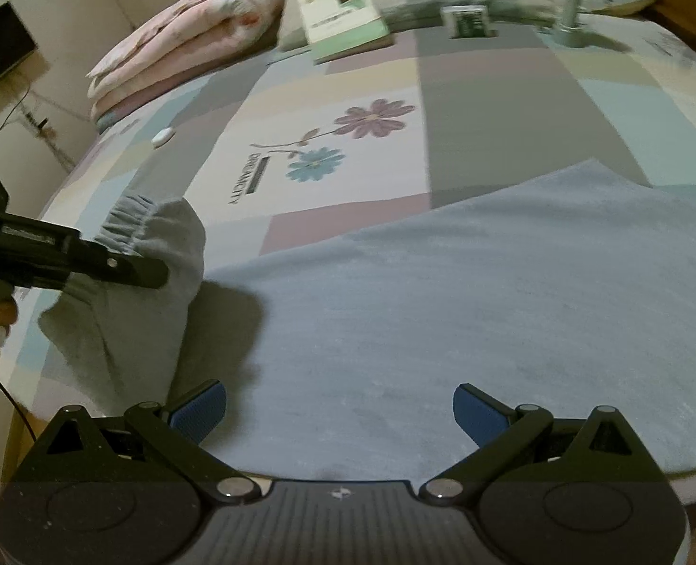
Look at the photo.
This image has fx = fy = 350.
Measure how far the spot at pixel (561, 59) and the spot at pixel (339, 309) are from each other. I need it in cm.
54.8 cm

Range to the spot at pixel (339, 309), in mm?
282 mm

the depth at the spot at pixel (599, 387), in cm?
18.4 cm

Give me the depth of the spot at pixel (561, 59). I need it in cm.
41.6 cm

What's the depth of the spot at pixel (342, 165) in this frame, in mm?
402 mm

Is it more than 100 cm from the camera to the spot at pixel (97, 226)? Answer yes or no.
No

